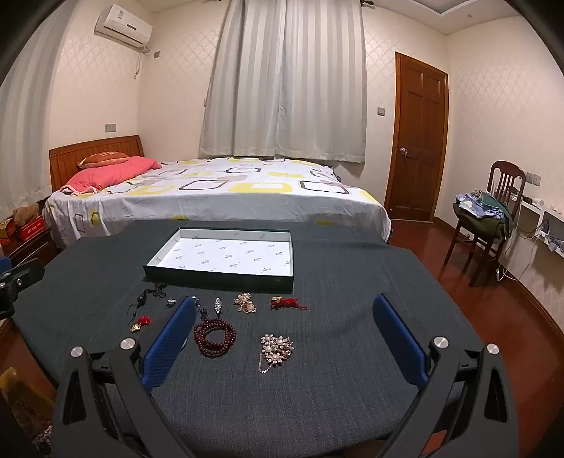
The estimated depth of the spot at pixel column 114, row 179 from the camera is 43.4 inches.
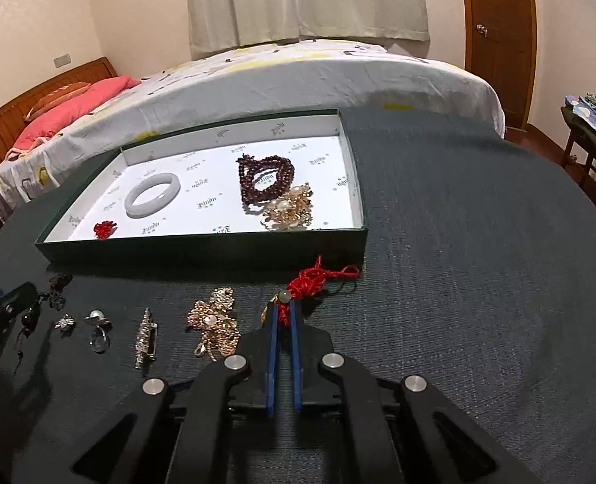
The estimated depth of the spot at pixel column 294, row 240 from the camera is 5.8 inches.
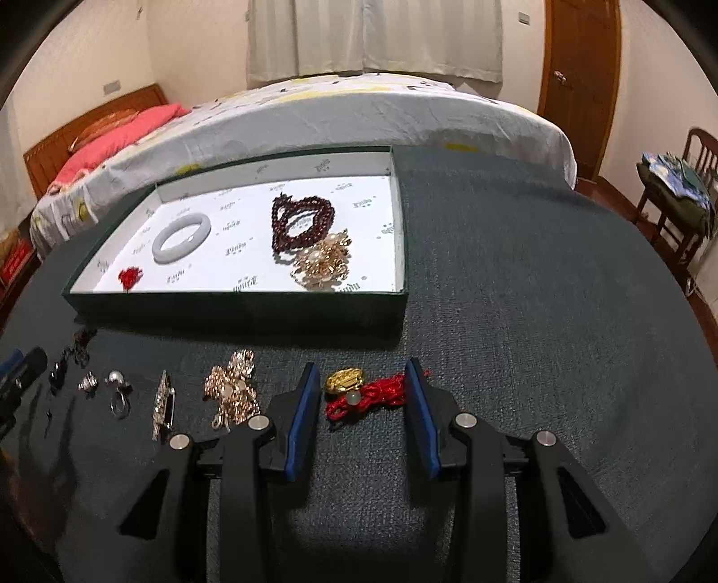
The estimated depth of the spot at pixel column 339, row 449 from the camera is 4.4 inches.
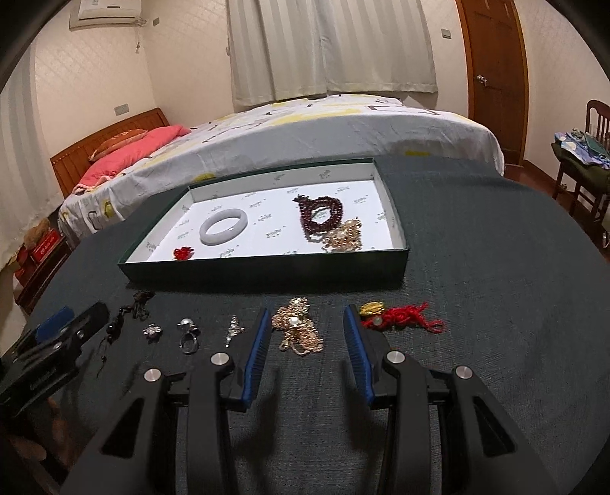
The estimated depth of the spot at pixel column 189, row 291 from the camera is 8.6 inches.
